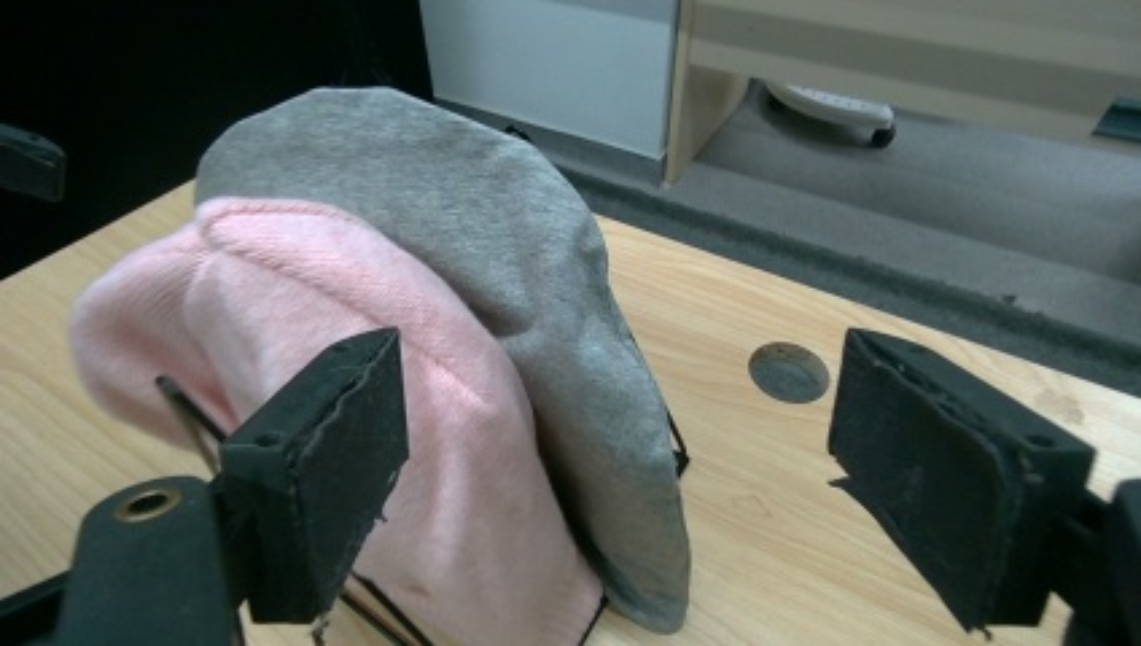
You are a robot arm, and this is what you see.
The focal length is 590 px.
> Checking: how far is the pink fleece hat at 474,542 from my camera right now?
0.174 meters
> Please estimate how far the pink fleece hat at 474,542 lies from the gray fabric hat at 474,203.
0.100 meters
